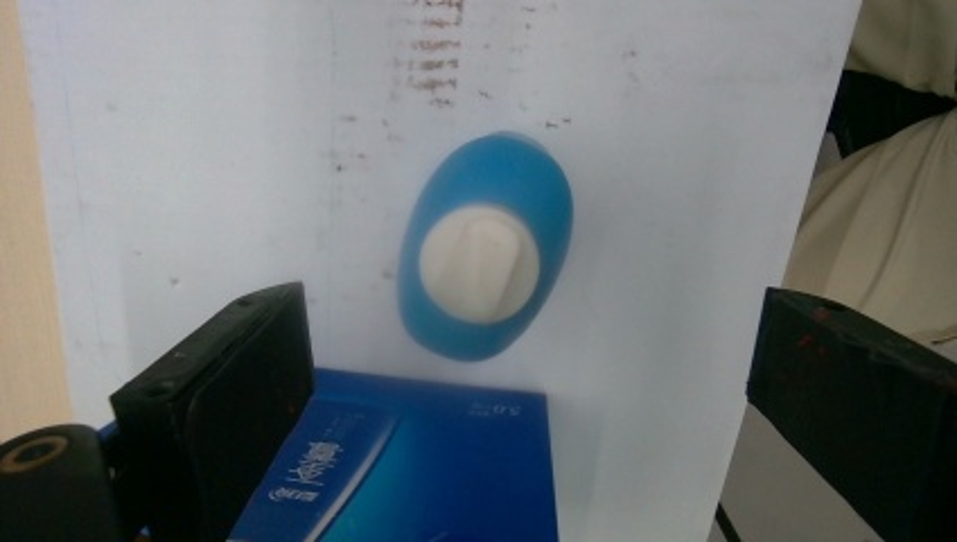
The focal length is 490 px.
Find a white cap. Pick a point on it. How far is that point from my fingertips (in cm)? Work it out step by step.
Where the fingertips would meet: pixel (520, 304), depth ≈ 11.4 cm
White cap: pixel (479, 251), depth ≈ 12.6 cm
Forward = object depth - fingertip depth = 12.6 - 11.4 = 1.2 cm
Right of the fingertips ≈ -0.9 cm
Down from the fingertips ≈ -1.3 cm
Total distance = √(forward² + right² + down²) = √(1.2² + (-0.9)² + (-1.3)²) = 2.0 cm
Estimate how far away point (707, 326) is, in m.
0.340
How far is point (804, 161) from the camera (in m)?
0.314
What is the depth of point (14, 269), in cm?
34.6
